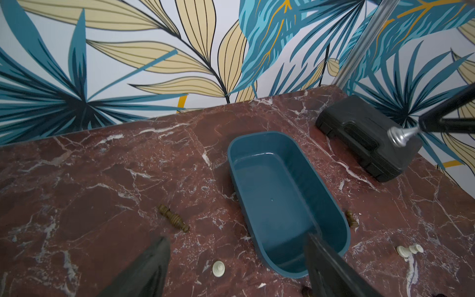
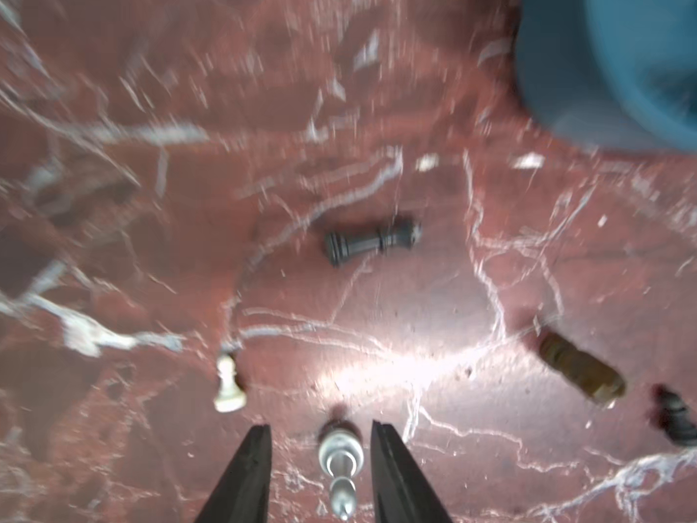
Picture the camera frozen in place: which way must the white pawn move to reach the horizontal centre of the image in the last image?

Right.

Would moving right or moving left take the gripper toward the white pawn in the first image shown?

Right.

